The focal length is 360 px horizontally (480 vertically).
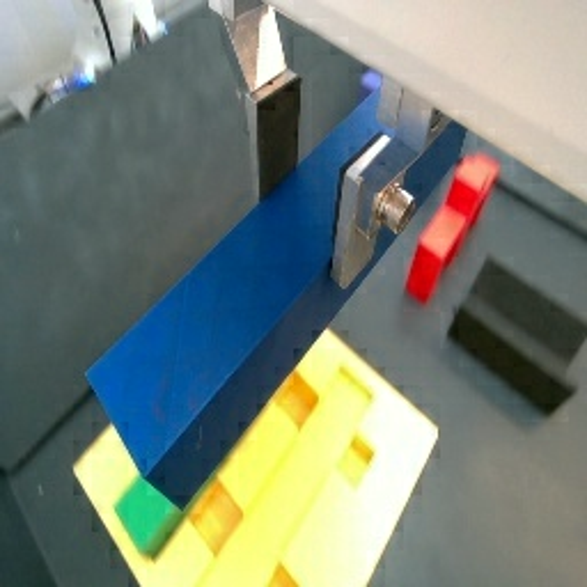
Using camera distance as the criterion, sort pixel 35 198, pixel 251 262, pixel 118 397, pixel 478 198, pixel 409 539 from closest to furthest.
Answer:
pixel 118 397 → pixel 251 262 → pixel 409 539 → pixel 35 198 → pixel 478 198

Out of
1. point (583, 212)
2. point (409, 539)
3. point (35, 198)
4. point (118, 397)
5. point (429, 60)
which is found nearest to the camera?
point (429, 60)

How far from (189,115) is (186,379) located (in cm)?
39.3

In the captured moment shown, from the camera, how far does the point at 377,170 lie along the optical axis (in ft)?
0.382

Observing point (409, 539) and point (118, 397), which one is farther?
point (409, 539)

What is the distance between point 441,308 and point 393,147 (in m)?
0.365

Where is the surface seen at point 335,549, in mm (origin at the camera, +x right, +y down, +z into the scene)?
(39, 150, 282)

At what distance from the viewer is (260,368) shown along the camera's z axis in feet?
0.449

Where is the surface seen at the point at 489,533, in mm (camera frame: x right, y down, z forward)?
(190, 166, 333)

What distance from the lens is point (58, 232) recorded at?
1.239 ft

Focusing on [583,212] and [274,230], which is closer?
[274,230]

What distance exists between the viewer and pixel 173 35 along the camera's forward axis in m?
0.439

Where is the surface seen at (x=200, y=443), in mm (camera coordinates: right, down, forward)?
(-30, 39, 127)

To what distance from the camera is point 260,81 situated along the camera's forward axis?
5.56 inches

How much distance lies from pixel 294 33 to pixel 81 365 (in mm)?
454

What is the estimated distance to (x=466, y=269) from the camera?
1.547ft

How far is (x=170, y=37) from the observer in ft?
1.434

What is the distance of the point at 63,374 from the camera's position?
384mm

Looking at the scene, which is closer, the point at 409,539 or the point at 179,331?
the point at 179,331

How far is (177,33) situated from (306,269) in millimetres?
407

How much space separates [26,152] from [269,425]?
0.319 m

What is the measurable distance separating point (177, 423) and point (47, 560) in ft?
1.052

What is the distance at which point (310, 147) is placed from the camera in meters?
0.566
